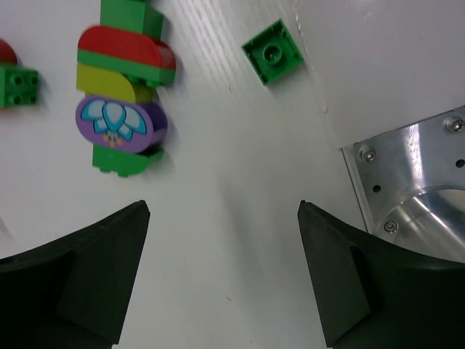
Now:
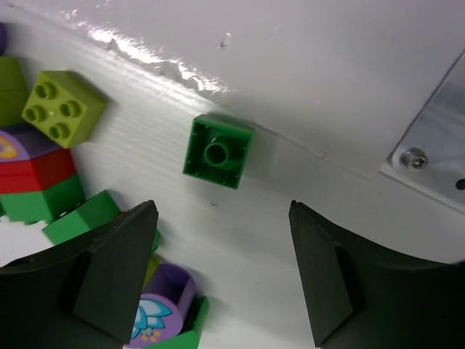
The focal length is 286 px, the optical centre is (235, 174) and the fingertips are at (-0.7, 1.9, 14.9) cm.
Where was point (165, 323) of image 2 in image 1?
[132, 138]
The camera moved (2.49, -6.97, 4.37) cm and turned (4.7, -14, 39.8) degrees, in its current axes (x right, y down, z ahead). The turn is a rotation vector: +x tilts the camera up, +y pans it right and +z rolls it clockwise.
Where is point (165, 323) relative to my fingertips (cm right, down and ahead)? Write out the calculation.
Match in image 1: (132, 138)
Lens distortion: small
With the camera's turn undone = (132, 138) rotated by (-4.7, 14, -39.8) degrees = (209, 209)
Parallax in y = 209 - 323 = -114 px
Pixels from centre = 209 - 174 = 35 px
Depth = (focal length * move down - pixels from centre * move ahead) / parallax = (286 * (-6.97) - 35 * 4.37) / (-114) = (-1993.42 - 152.95) / (-114) = -2146.37 / (-114) = 18.8 cm
Right of the camera = (x - centre x) * depth / focal length = (165 - 235) * 18.8 / 286 = -4.6 cm
Down from the camera = (y - centre y) * depth / focal length = (323 - 174) * 18.8 / 286 = 9.8 cm
Offset = (right, down, depth) - fingertips = (-4.6, 9.8, 18.8) - (-0.7, 1.9, 14.9) = (-3.9, 7.9, 3.9) cm
Between the fingers? no
